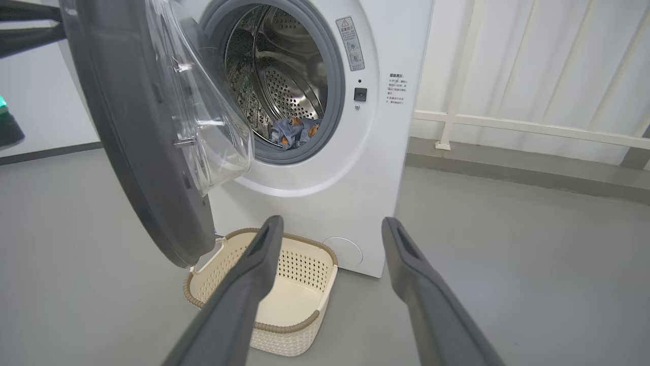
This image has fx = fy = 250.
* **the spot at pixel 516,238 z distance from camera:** 71.2 centimeters
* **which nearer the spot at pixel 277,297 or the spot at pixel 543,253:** The spot at pixel 277,297
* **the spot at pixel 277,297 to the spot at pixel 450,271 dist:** 42.7 centimeters
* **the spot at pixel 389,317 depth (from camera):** 51.8 centimeters
